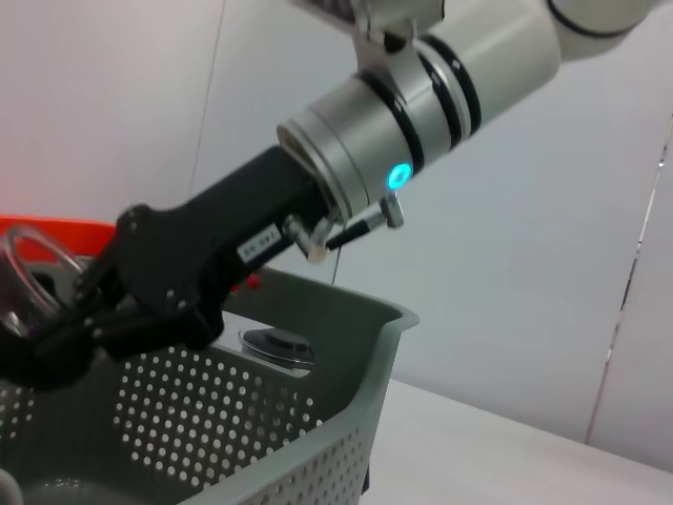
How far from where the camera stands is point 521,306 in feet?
2.797

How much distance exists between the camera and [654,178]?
788 millimetres

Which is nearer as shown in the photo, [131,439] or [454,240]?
[131,439]

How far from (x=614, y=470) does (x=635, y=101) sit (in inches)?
17.38

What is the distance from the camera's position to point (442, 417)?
0.783m

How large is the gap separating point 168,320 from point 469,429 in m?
0.562

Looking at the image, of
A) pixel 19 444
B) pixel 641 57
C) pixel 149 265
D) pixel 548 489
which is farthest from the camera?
pixel 641 57

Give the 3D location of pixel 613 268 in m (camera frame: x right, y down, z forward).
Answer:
(0.355, 0.015, 0.809)

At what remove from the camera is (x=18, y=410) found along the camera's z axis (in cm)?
42.3

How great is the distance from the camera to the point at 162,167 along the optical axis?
900 millimetres

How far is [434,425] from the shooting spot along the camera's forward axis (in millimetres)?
752

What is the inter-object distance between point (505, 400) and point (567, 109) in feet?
1.275

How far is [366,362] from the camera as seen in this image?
379 millimetres

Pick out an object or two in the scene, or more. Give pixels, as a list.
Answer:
- clear glass teacup (26, 274)

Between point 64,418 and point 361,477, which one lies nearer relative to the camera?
point 361,477

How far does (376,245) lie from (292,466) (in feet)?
2.317

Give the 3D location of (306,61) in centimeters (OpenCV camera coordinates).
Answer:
(-3.2, -27.0, 88.8)

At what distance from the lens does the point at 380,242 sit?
91.8cm
